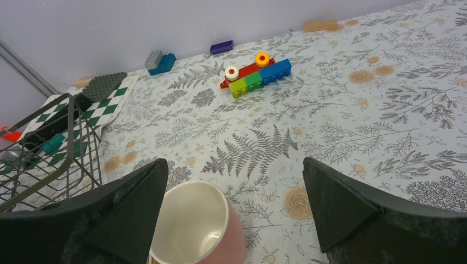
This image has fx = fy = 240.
**Question:** Is the mug less than 0.5 metres away from the gripper tips or not?
**Answer:** Yep

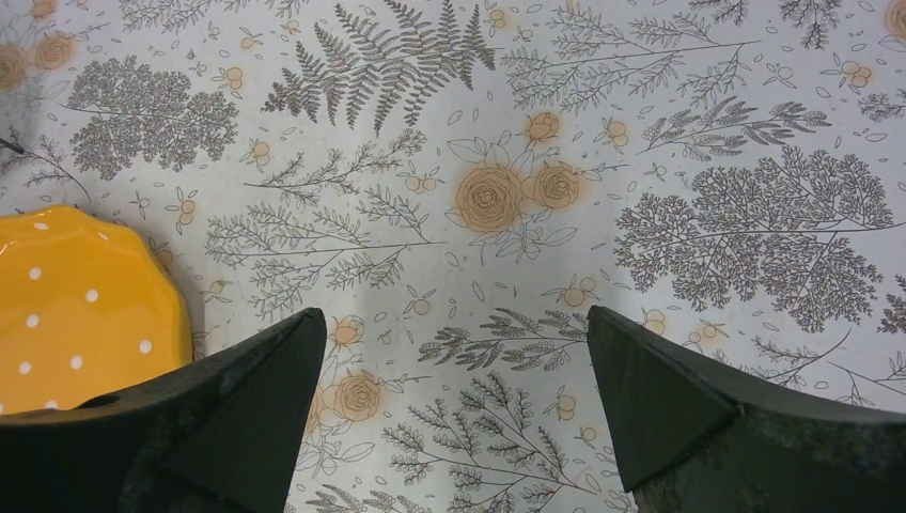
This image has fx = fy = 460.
**Question:** Is the yellow plate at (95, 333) less than 0.5 metres away from the gripper tips or not?
**Answer:** Yep

